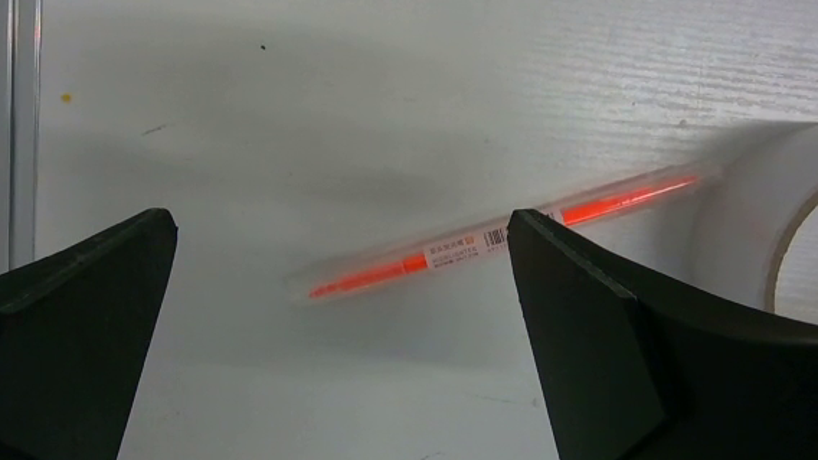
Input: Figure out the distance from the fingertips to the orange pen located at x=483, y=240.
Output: ~7.0 cm
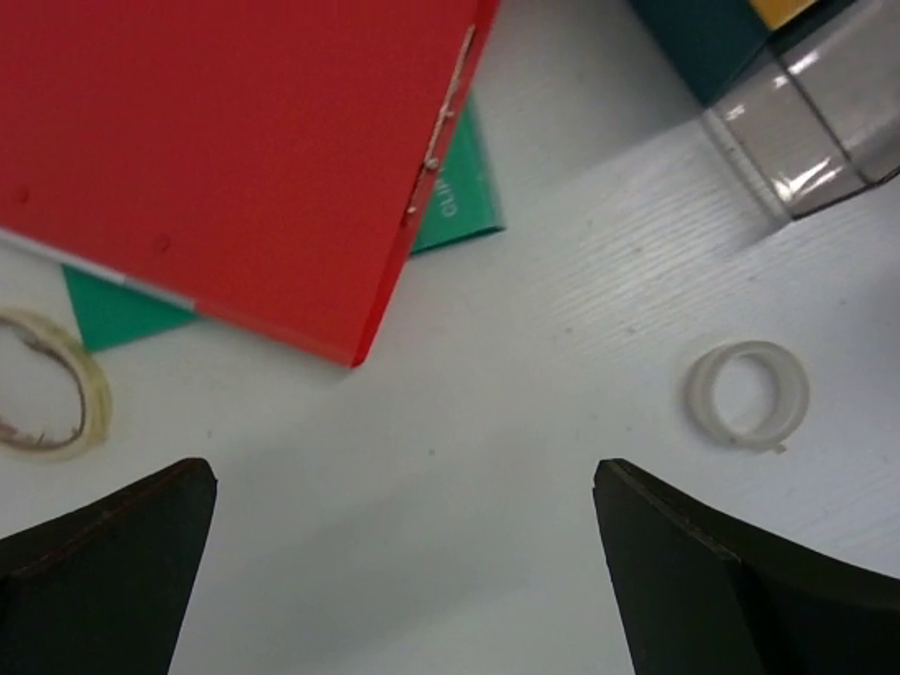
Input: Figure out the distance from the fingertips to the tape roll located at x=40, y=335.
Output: ~28.6 cm
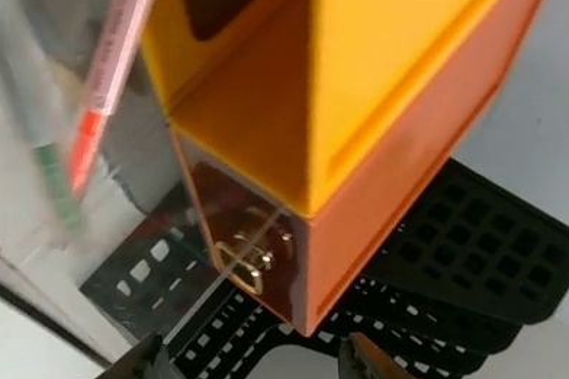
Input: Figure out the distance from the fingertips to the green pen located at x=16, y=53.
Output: ~18.4 cm
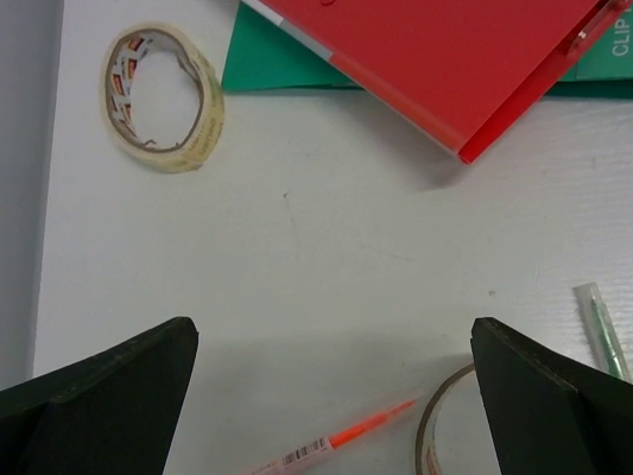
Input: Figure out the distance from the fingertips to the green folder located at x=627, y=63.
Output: ~17.8 cm
